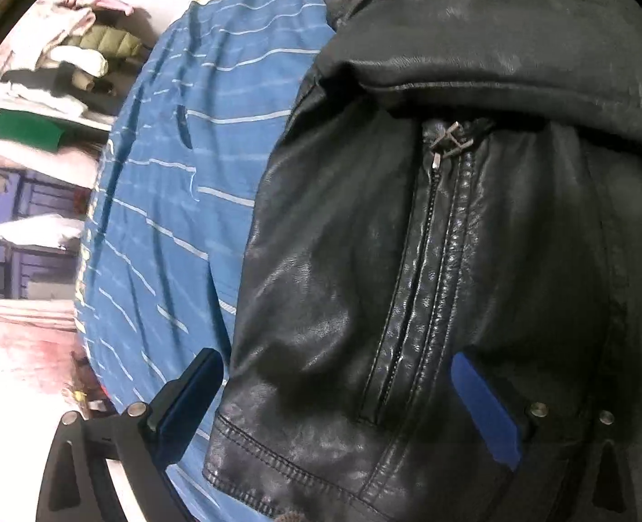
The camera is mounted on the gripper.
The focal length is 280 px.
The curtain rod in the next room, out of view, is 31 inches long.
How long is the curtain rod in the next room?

31 inches

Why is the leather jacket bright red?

It isn't red; it's black.

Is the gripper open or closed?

The gripper is open, with its two jaws spread apart.

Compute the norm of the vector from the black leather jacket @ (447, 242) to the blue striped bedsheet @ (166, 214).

Roughly 10.2 in in a straight line.

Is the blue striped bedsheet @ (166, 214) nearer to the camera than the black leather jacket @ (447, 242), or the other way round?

the black leather jacket

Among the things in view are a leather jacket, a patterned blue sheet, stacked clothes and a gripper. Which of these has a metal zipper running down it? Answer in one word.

Jacket

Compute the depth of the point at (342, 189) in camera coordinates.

I'd estimate 4.8 in.

